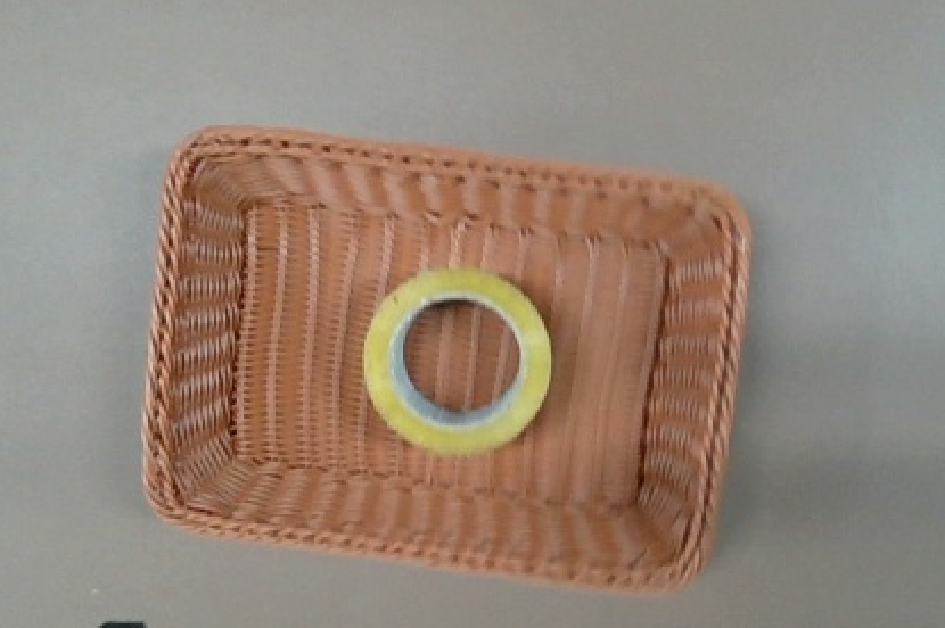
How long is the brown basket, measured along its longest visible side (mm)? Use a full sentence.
The estimated length of the brown basket is 343 millimeters.
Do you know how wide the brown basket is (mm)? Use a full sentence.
To fit around the brown basket, the fingers should spread 243 millimeters.
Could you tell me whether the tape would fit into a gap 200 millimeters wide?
yes
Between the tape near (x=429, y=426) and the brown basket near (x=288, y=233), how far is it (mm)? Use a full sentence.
distance from the brown basket near (x=288, y=233) to the tape near (x=429, y=426) is roughly 159 millimeters
